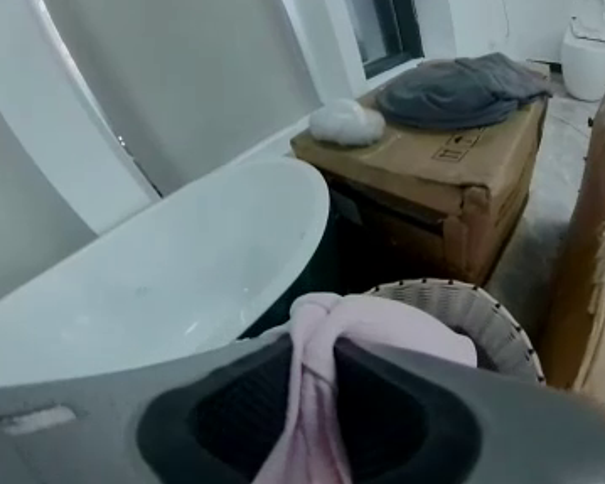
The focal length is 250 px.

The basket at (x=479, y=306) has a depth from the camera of 382 millimetres.
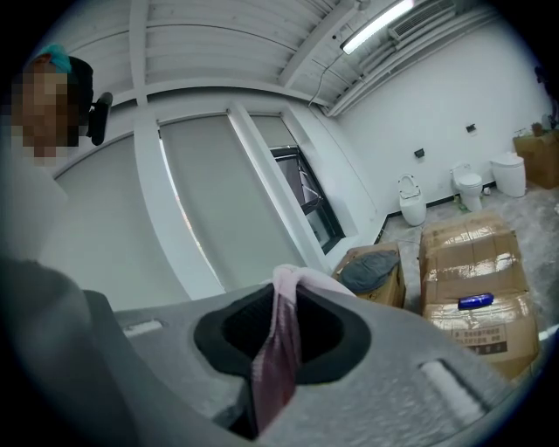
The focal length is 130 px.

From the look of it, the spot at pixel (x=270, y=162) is 1233 millimetres from the camera.
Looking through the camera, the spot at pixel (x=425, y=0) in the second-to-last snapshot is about 1002 millimetres away.
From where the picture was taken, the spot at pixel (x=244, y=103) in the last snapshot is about 1327 millimetres away.
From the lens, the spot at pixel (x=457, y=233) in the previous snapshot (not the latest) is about 363 millimetres away.
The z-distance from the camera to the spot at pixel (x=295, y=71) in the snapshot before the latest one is 934 millimetres.
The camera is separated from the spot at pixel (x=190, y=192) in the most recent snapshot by 987 millimetres.
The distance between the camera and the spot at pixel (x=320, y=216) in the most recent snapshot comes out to 2036 millimetres.
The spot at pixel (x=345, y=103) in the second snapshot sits 2047 millimetres from the camera.
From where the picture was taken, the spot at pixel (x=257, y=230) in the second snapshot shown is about 1214 millimetres away.
